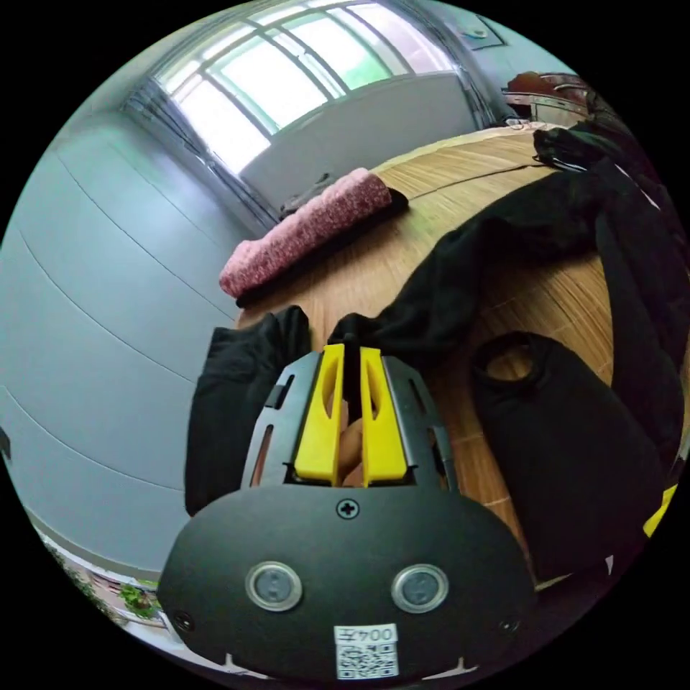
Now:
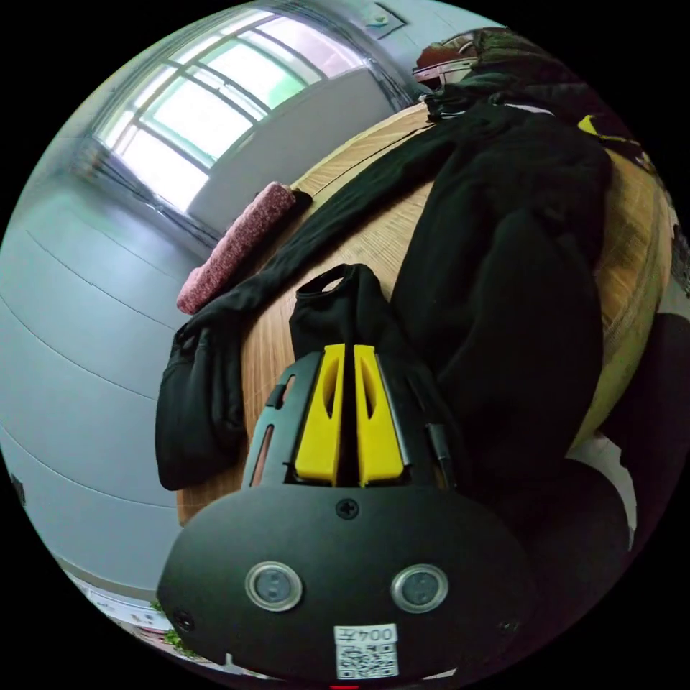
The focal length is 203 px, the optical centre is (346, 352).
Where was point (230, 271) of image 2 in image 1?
[293, 260]
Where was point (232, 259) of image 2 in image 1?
[300, 248]
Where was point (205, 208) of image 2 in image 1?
[260, 175]
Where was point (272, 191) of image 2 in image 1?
[369, 182]
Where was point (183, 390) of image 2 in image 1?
[231, 422]
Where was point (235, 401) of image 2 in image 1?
hidden
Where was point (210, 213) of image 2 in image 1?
[264, 181]
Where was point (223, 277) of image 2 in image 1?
[283, 265]
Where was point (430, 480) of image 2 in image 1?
on the gripper
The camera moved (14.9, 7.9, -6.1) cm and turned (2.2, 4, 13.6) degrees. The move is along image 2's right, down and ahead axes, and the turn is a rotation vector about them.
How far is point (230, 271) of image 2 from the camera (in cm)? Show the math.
Match in image 1: (293, 260)
Lens distortion: too large to triangulate
Depth by eye: about 58.4 cm
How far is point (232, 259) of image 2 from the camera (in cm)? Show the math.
Match in image 1: (300, 248)
Lens distortion: too large to triangulate
Depth by eye: about 55.9 cm
